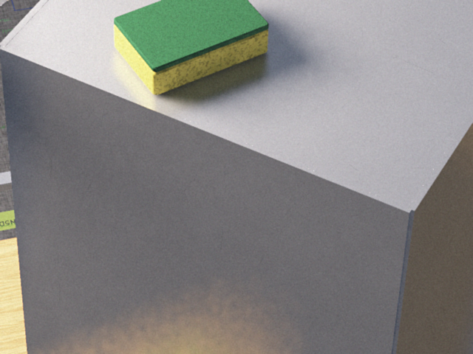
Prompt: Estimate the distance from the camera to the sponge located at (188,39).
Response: Estimated at 1.63 metres.

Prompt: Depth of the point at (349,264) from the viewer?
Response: The depth is 1.62 metres.

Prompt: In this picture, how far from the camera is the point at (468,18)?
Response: Its depth is about 1.70 metres.

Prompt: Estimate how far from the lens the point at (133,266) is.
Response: Depth: 1.78 metres.

